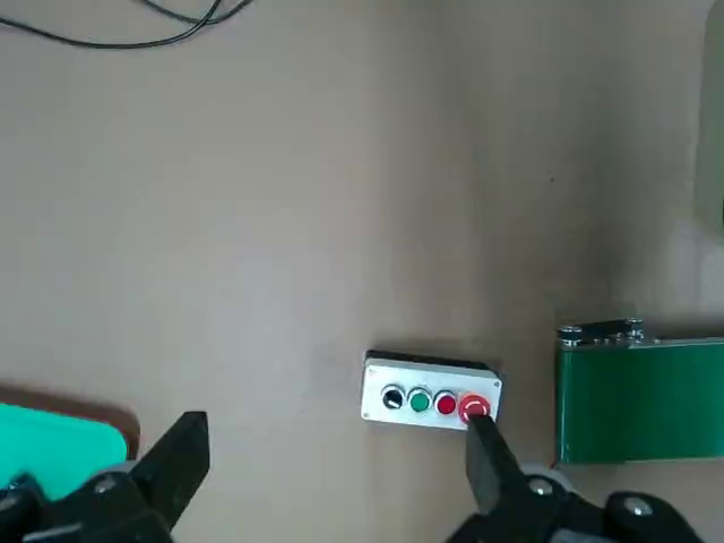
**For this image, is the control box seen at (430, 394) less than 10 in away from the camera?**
No

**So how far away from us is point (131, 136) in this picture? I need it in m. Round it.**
0.57 m

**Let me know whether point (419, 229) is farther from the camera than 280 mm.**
Yes

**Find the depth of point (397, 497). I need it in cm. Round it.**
63 cm

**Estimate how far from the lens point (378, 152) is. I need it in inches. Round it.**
23 in

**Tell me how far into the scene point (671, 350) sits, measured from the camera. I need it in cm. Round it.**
55 cm

